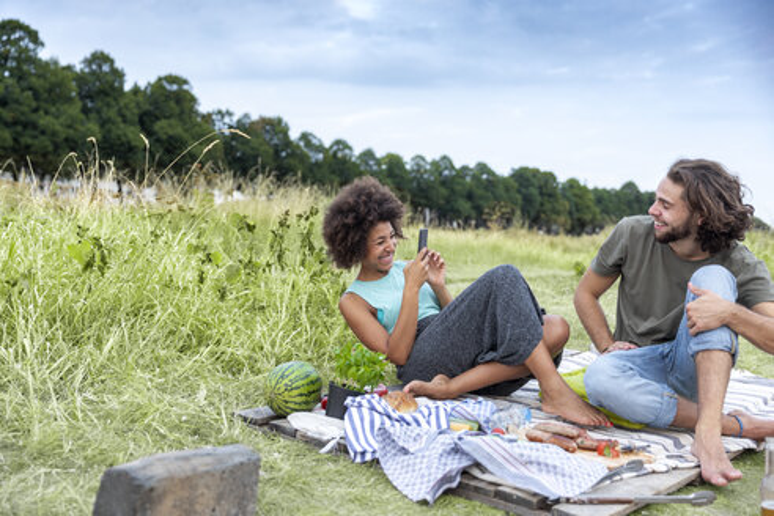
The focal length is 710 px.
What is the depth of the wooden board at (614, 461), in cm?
247.1
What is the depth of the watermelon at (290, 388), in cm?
293.2
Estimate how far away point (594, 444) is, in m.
2.54
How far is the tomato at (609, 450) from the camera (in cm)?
249.8
